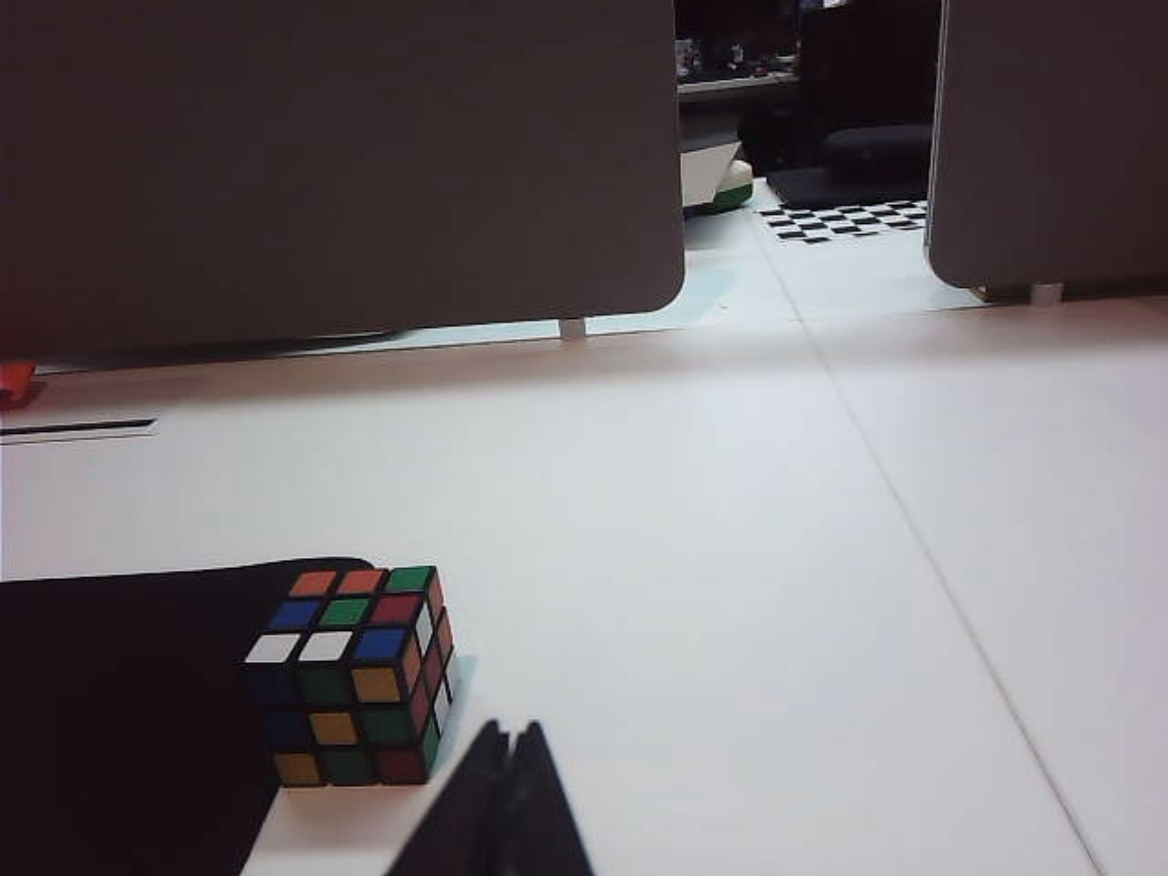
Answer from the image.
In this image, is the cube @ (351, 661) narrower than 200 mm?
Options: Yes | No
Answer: Yes
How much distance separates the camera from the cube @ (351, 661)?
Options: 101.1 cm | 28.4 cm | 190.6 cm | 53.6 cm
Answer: 28.4 cm
